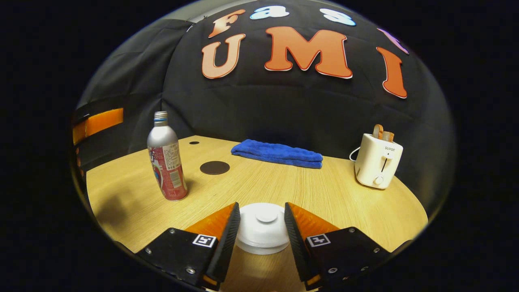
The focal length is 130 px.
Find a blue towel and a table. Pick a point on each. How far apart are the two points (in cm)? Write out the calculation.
Blue towel: at (277, 153), depth ≈ 52.4 cm
Table: at (336, 190), depth ≈ 30.8 cm
Difference in the image plane ≈ 18.6 cm
Depth difference = 52.4 - 30.8 = 21.6 cm
Total distance = √(difference in the image plane² + depth difference²) = √(18.6² + 21.6²) = 28.5 cm
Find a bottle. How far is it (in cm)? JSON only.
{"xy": [166, 158], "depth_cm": 19.1}
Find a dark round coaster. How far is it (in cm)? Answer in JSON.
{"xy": [214, 168], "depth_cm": 42.0}
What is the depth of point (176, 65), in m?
0.599
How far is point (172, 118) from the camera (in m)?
0.719
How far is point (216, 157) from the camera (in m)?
0.506
